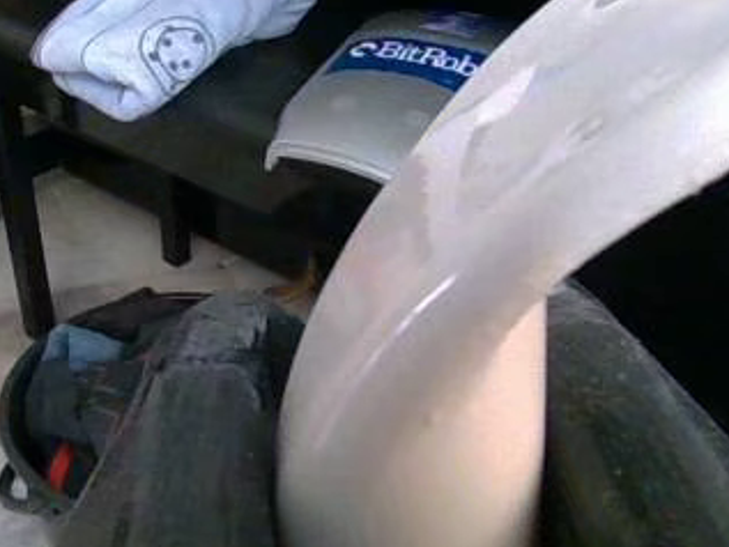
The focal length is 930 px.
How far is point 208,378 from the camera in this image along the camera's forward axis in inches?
2.78

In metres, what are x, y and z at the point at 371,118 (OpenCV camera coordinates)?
(0.003, -0.109, 0.664)

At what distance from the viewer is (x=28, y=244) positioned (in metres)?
1.122

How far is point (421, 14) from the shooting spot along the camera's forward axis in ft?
2.512

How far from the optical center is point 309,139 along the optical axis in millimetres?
658

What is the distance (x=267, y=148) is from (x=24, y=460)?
0.994 ft

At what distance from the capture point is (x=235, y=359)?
0.242ft

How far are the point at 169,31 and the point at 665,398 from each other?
0.751 m

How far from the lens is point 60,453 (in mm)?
689

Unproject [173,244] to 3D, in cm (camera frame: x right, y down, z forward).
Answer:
(-27.4, -4.1, 130.8)

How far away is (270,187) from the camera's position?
2.380 feet

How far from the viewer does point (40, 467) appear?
70.8 centimetres

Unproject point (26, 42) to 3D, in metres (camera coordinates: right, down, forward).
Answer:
(-0.326, -0.222, 0.876)

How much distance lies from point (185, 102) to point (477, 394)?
0.738 metres

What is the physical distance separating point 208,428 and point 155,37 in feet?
2.433

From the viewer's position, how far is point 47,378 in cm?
73.8
